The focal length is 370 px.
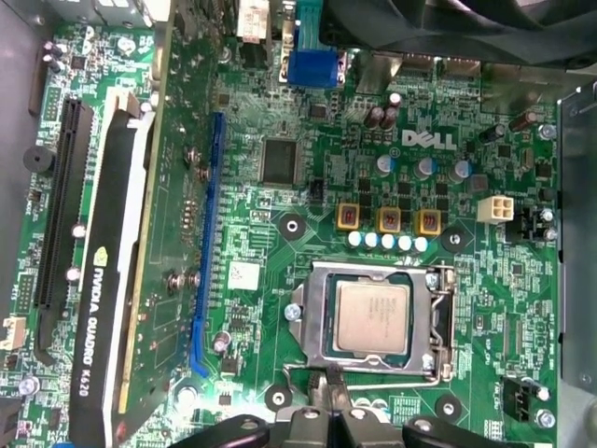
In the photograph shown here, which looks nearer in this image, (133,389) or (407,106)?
(133,389)

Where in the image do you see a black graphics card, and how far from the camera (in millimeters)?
(104,279), 93 millimeters

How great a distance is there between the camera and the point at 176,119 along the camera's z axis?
0.108 metres

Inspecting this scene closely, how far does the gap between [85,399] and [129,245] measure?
3.9 centimetres

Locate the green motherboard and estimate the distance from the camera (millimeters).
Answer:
[280, 233], 167 millimeters

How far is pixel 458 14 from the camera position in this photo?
118 mm

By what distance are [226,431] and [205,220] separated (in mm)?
86

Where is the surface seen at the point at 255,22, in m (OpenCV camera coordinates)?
(-0.018, -0.084, 0.150)

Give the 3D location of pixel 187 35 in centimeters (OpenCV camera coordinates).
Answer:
(-3.4, -5.9, 11.2)

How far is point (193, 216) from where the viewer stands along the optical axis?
13.4cm

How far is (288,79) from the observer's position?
17.2cm

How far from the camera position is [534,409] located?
16.3cm

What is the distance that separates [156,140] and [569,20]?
12.7cm

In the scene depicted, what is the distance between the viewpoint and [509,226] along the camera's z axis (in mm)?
170

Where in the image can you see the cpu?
[373, 315]

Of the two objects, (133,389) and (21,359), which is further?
(21,359)

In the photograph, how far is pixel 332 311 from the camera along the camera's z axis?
160mm

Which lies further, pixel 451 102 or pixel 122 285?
pixel 451 102

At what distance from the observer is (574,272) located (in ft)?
0.564

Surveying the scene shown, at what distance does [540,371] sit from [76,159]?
227 mm
